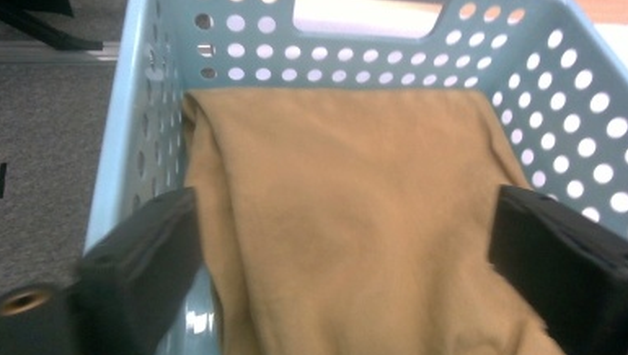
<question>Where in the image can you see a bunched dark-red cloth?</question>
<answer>Not visible.</answer>
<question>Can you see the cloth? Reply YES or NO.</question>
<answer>YES.</answer>
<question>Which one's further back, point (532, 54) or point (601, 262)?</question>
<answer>Point (532, 54).</answer>
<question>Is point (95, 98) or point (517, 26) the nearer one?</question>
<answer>Point (517, 26).</answer>
